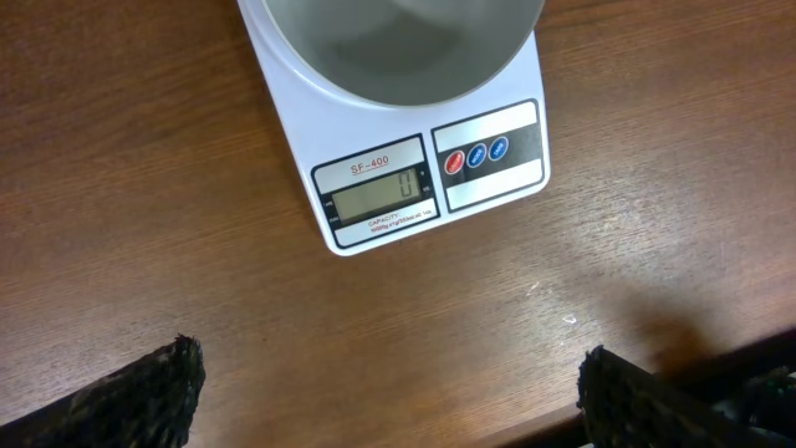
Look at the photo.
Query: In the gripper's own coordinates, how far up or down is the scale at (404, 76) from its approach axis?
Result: Up: 5.0 cm
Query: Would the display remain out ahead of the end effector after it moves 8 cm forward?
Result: Yes
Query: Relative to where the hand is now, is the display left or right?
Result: Left
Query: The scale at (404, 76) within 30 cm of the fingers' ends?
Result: Yes
